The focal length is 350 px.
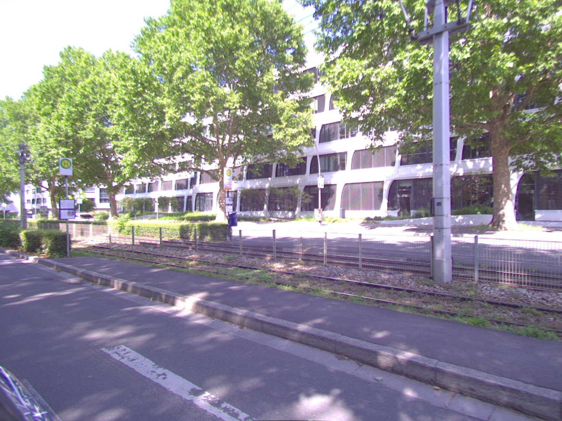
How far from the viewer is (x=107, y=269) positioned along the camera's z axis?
9.17 metres

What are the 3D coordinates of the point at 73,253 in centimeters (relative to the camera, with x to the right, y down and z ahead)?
(-800, 160, 1373)

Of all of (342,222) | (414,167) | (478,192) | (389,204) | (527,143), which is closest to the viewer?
(527,143)

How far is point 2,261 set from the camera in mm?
11883

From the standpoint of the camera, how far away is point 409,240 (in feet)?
51.5

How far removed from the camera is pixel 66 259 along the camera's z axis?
37.3 feet

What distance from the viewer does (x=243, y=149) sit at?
3793cm

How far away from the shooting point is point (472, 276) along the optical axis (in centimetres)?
757

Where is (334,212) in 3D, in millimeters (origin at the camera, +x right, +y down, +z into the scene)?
(6195, 177, 40296)

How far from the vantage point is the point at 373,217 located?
33302 mm

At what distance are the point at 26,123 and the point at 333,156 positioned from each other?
5381cm

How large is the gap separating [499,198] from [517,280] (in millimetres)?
14763

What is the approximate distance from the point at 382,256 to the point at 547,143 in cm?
1548

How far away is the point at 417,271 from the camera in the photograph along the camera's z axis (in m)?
8.47

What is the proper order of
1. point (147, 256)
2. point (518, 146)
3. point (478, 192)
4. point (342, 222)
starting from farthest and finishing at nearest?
point (342, 222)
point (478, 192)
point (518, 146)
point (147, 256)

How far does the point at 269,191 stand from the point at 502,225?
2544cm

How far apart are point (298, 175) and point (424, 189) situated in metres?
15.9

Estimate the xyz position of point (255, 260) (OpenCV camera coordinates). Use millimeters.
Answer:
(-763, 1477, 10649)

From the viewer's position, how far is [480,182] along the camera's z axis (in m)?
25.0

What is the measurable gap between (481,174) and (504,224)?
23.8 ft

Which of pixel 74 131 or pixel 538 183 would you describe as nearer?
pixel 538 183

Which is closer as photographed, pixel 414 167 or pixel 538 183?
pixel 538 183

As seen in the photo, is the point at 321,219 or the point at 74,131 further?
the point at 74,131
